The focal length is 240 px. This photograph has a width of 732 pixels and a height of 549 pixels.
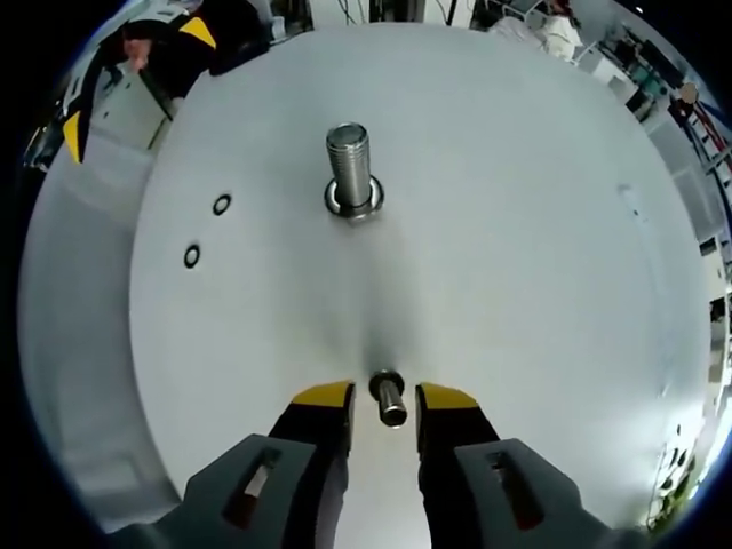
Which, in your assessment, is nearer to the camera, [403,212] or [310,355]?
[310,355]

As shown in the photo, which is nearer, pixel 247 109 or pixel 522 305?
pixel 522 305

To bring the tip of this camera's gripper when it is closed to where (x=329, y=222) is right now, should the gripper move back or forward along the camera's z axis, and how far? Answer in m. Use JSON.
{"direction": "forward", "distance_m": 0.027}

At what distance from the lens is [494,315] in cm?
13.8

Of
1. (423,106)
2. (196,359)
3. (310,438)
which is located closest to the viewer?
(310,438)

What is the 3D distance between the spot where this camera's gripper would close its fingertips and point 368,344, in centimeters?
2.8

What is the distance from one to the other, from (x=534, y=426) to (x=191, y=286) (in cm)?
26.5

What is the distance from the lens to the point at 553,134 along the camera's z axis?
182mm

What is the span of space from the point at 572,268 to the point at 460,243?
0.102 m

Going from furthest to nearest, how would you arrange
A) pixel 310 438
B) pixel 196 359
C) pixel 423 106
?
pixel 423 106 → pixel 196 359 → pixel 310 438

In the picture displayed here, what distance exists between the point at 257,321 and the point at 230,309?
0.023 metres

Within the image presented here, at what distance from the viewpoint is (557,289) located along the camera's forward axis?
5.56 inches

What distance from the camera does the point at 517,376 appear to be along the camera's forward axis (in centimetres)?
12.8

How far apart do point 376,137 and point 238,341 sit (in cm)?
17.9

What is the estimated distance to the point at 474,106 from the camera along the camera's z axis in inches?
7.26

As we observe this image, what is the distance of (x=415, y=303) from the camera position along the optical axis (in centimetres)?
14.0

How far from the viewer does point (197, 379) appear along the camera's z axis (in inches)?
5.01

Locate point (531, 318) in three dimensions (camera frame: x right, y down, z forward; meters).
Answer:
(0.104, 0.026, 0.137)

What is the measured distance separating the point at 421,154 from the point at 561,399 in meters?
0.213

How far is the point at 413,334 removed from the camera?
0.136 meters

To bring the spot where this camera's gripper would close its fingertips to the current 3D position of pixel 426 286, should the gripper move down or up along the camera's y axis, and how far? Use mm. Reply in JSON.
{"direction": "up", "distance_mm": 58}

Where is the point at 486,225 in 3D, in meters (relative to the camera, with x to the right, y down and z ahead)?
(0.077, -0.037, 0.152)

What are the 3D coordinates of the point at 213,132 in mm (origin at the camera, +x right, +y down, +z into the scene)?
(-173, -158, 182)

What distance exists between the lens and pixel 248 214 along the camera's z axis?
155mm

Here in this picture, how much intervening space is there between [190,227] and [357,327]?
15.9cm

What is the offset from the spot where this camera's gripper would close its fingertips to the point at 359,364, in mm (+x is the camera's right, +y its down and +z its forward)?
(-12, -14, 6)

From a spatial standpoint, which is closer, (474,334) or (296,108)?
(474,334)
